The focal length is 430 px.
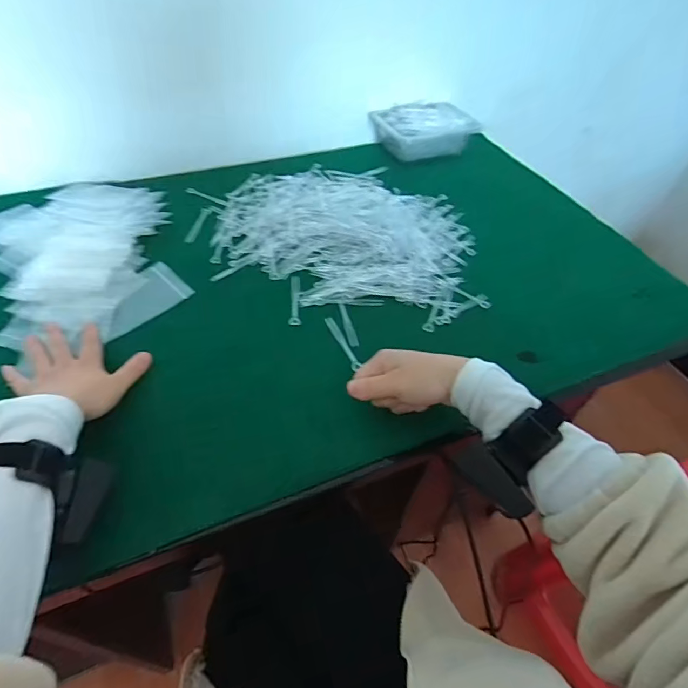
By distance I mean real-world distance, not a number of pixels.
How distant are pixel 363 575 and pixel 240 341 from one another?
1.222 ft

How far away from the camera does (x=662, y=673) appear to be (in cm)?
26.1

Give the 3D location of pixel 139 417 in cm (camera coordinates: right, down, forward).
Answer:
(-22.5, 8.0, 47.5)

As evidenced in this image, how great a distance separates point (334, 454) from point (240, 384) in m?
0.14

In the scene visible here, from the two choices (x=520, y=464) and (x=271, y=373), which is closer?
(x=520, y=464)

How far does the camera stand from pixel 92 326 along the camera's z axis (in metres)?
0.49

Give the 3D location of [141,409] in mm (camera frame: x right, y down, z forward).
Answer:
(-223, 72, 478)

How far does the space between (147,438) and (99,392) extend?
0.305 ft

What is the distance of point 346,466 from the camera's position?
506 mm

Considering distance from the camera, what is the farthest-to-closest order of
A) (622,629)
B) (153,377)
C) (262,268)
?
(262,268) → (153,377) → (622,629)

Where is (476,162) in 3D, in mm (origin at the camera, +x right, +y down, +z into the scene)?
(257, -352, 839)

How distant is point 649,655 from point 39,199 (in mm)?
861

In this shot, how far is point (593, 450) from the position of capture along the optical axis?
0.34m

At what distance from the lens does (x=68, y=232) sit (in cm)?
58.2

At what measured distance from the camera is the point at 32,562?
0.944ft

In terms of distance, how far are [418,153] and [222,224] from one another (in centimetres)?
37.5

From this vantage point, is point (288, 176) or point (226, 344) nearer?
point (226, 344)

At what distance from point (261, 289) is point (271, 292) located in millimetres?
15

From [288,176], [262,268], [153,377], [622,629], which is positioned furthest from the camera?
[288,176]

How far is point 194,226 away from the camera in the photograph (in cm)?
63.1

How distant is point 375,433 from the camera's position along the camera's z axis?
0.50 m

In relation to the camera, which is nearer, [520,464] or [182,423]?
[520,464]

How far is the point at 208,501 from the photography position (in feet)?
1.59
